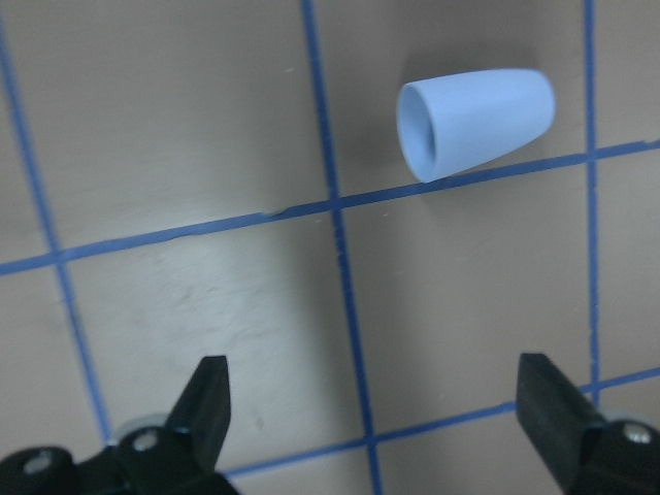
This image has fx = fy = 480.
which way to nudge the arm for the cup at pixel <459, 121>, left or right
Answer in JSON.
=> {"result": "right"}
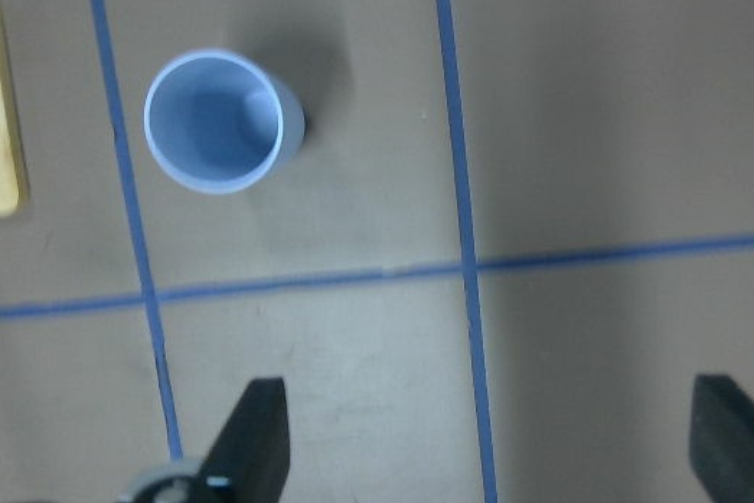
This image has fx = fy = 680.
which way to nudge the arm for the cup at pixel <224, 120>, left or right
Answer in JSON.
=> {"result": "left"}
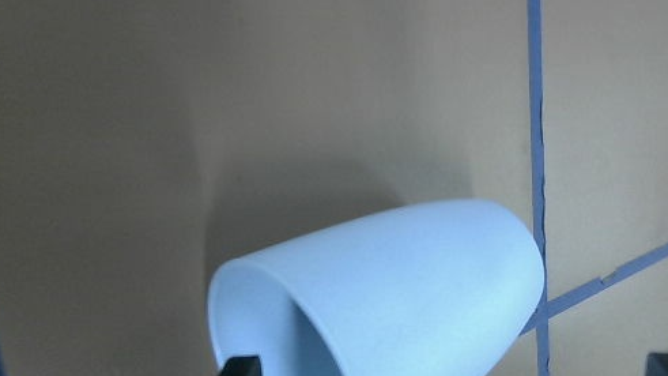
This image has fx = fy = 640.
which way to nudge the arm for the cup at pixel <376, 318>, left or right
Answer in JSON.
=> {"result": "left"}
